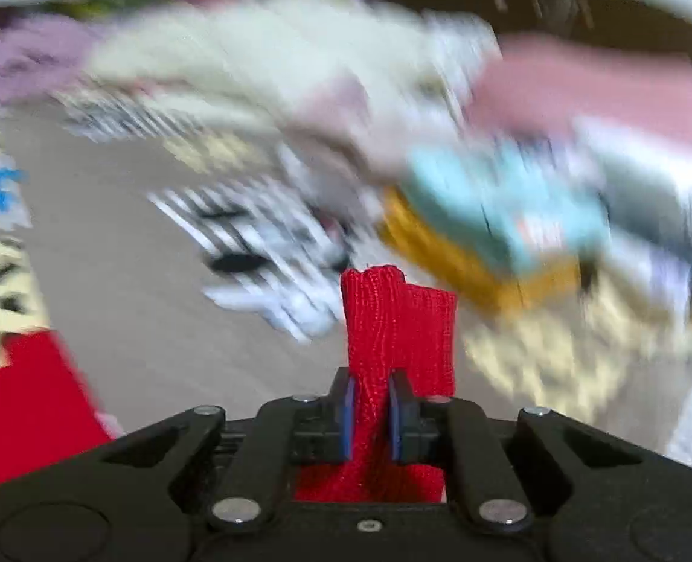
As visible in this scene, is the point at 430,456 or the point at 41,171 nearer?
the point at 430,456

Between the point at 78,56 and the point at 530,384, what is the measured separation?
3.988 feet

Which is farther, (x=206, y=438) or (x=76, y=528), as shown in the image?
(x=206, y=438)

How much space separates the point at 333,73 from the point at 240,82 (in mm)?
182

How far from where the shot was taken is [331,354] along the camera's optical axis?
0.346 meters

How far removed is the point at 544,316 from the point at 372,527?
434mm

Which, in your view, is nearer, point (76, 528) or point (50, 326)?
point (76, 528)

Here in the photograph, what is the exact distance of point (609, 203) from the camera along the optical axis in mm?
460

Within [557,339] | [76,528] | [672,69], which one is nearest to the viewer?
[76,528]

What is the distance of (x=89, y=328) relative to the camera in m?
0.309

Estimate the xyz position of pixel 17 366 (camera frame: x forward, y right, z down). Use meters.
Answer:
(0.254, -0.236, 0.061)

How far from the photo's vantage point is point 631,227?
1.438 ft

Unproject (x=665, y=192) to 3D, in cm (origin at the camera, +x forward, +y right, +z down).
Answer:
(37.4, 33.0, -9.2)

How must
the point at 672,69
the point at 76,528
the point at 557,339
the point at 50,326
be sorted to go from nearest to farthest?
the point at 76,528, the point at 50,326, the point at 557,339, the point at 672,69

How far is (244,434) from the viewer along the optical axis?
87 millimetres

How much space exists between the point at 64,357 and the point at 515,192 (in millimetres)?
437

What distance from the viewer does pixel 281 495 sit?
0.065 metres

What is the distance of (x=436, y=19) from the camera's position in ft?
3.694

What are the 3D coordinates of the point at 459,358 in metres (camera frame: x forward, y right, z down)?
(0.367, 0.095, 0.066)

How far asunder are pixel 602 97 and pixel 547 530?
40.40 inches

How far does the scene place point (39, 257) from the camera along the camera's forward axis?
14.32 inches

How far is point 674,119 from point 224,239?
91.2 cm

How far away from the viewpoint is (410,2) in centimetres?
117.7
